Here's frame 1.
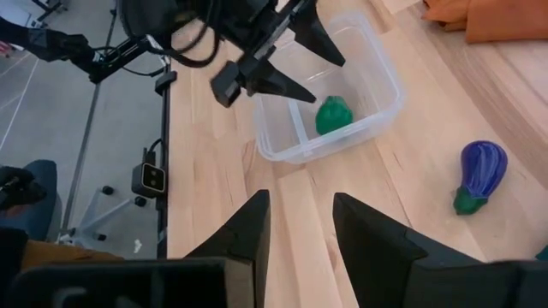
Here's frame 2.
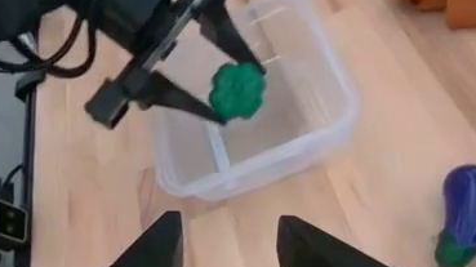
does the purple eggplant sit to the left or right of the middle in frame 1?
right
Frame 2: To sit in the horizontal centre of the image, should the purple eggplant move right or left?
left
